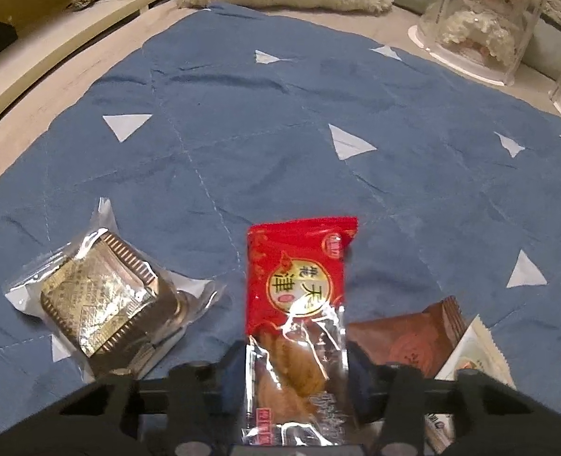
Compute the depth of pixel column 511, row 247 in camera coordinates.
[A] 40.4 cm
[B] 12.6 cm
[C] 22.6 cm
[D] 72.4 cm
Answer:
C
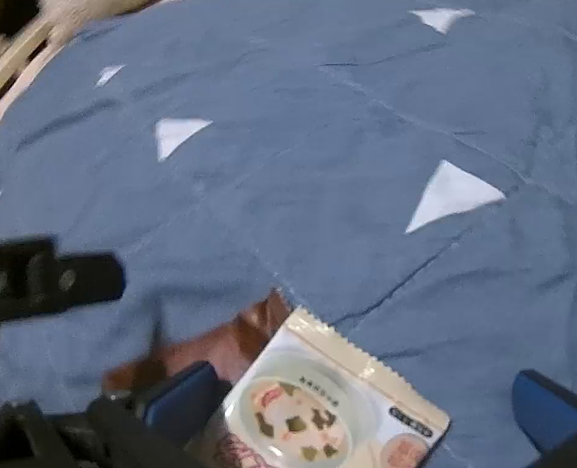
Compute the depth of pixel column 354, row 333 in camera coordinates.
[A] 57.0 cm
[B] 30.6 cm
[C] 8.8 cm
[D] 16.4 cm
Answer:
D
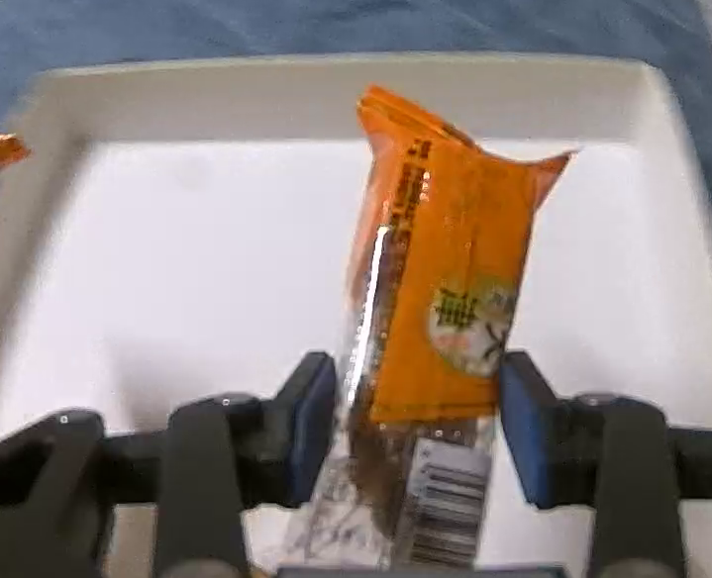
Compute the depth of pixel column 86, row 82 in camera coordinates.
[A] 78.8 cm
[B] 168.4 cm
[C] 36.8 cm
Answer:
C
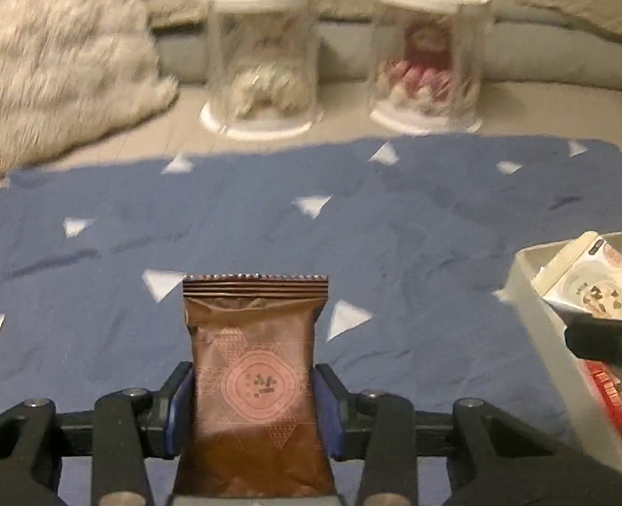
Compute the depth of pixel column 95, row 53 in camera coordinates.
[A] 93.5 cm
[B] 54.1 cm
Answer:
B
